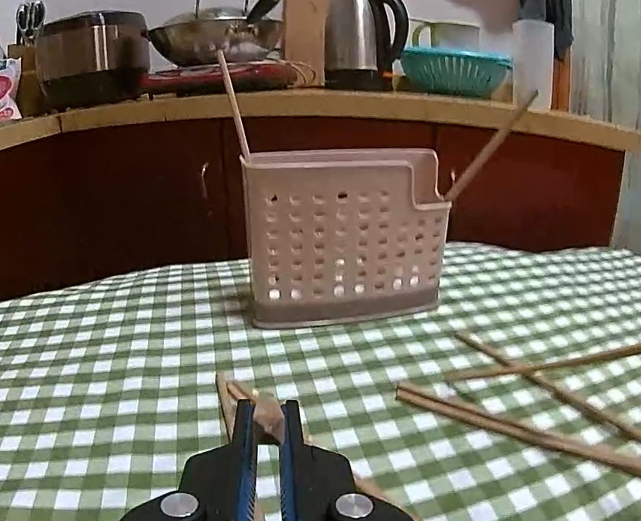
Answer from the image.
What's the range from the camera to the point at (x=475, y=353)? About 0.37 m.
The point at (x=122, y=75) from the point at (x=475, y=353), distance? Best guess: 0.94 m.
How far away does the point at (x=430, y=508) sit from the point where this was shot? About 0.22 m.
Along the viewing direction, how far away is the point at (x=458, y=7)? Depth: 1.11 m.
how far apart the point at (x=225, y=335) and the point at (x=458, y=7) Roughly 1.15 m in a straight line.
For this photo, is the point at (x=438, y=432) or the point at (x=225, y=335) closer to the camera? The point at (x=438, y=432) is nearer the lens.
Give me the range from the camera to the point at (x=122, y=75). 0.93 m.
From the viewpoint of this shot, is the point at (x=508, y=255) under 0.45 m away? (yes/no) No.
